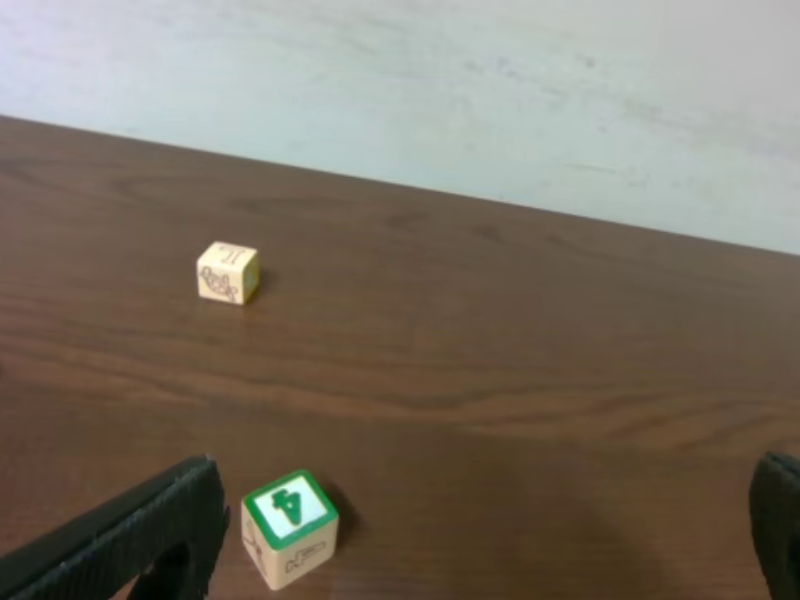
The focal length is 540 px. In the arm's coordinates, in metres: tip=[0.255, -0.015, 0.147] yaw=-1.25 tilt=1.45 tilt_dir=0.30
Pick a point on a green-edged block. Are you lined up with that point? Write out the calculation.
Green-edged block: at (292, 514)
Spot straight below the gripper: below the picture
Error right in the picture ≈ -0.054 m
Error up in the picture ≈ 0.078 m
Picture right, in the arm's axes = (cos(yaw), sin(yaw)) = (cos(-1.25), sin(-1.25)) = (0.315, -0.949)
Picture up, in the arm's axes = (-sin(yaw), cos(yaw)) = (0.949, 0.315)
Move = error right * picture right + error up * picture up = -0.054 * (0.315, -0.949) + 0.078 * (0.949, 0.315) = (0.057, 0.076) m
Goal = tip + move = (0.255, -0.015) + (0.057, 0.076) = (0.312, 0.061) m
Distance to move = sqrt(0.057^2 + 0.076^2) = 0.095 m
Lined up (within 0.02 m)? 0.095 >= 0.02, so no
